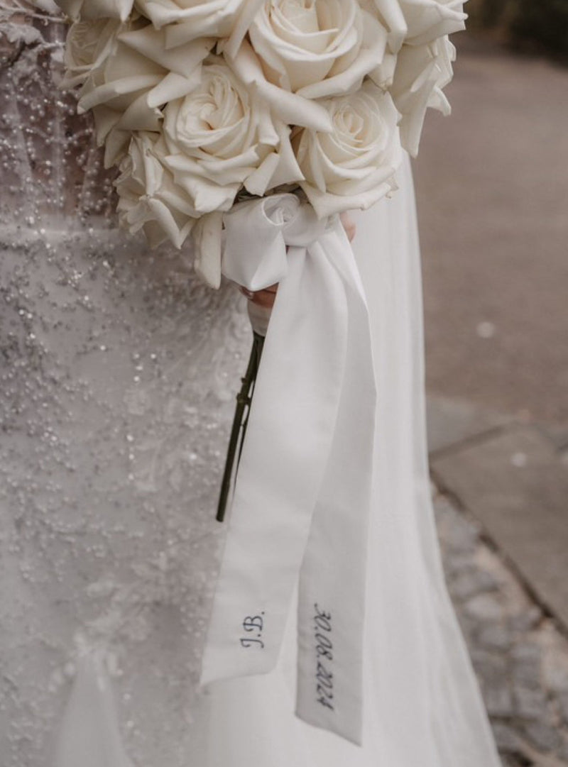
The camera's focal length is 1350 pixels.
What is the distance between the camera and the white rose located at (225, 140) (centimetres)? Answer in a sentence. The white rose located at (225, 140) is at a depth of 82.3 centimetres.
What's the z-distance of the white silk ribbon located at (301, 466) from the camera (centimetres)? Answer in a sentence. Relative to the camera, the white silk ribbon located at (301, 466) sits at a depth of 91.4 centimetres.
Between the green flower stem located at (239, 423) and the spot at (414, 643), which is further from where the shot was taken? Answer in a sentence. Comparing the green flower stem located at (239, 423) and the spot at (414, 643), the more distant object is the spot at (414, 643).
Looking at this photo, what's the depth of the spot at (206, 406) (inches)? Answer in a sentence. The camera is separated from the spot at (206, 406) by 39.9 inches.
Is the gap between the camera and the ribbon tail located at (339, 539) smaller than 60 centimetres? no
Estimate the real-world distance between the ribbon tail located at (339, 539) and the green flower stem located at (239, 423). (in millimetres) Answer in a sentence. A string stretched from the ribbon tail located at (339, 539) to the green flower stem located at (239, 423) would measure 112 millimetres.
